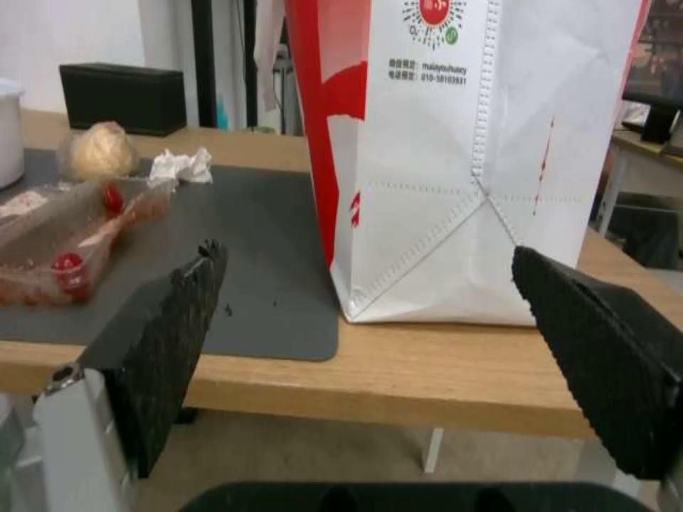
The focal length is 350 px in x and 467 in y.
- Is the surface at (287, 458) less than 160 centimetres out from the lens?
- yes
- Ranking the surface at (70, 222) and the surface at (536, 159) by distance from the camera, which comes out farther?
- the surface at (70, 222)
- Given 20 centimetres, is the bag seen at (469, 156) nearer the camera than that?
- no
